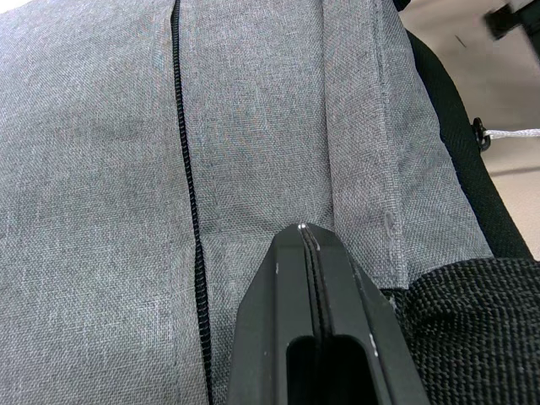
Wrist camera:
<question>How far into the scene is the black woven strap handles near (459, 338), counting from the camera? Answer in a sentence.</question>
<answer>The picture puts the black woven strap handles near (459, 338) at a depth of 7.2cm.</answer>
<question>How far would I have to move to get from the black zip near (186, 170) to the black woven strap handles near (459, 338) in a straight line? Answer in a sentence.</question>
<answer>A straight line from the black zip near (186, 170) to the black woven strap handles near (459, 338) would be 8.9cm long.</answer>
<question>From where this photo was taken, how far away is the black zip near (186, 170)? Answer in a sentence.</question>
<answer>Relative to the camera, the black zip near (186, 170) sits at a depth of 11.1cm.</answer>
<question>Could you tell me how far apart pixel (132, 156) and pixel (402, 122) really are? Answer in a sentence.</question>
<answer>Measured point to point, pixel (132, 156) and pixel (402, 122) are 9.0cm apart.</answer>
